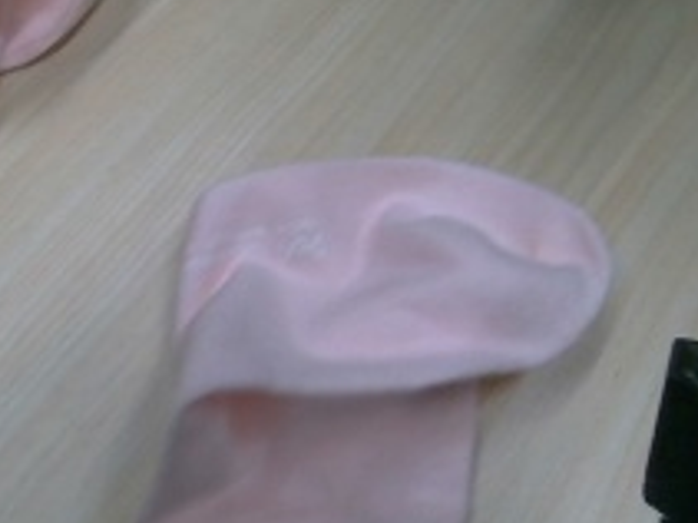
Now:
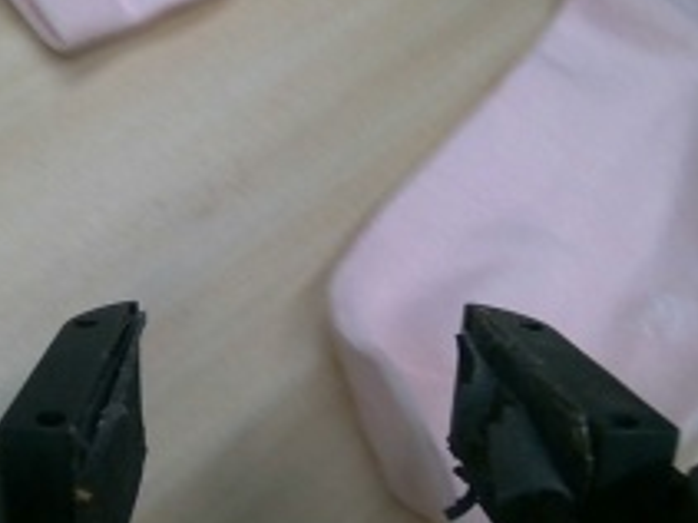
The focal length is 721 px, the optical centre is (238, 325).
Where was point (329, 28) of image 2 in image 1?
[35, 233]
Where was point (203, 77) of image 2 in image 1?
out of view
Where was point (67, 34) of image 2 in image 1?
out of view
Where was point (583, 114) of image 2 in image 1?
[272, 252]
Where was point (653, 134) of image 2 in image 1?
[339, 252]
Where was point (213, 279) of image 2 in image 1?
out of view
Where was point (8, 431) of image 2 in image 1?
on the gripper
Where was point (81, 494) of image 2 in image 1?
on the gripper
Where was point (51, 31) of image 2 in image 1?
out of view
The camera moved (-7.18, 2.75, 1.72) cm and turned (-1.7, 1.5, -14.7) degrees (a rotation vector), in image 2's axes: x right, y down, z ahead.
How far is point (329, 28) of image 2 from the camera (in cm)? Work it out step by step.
Same point in image 1: (35, 233)
Lens distortion: small
With the camera's turn undone = (35, 233) rotated by (1.7, -1.5, 14.7) degrees = (47, 159)
Parallax in x = 47 - 329 = -282 px
Pixels from centre = 47 - 238 = -191 px
Depth = (focal length · move right - pixels from centre · move ahead) / parallax = (721 · (-7.18) - (-191) · 1.72) / (-282) = (-5176.78 - (-328.52)) / (-282) = -4848.26 / (-282) = 17.2 cm
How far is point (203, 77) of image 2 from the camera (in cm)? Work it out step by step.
Same point in image 1: out of view, so can't triangulate
Estimated depth ≈ 16.2 cm
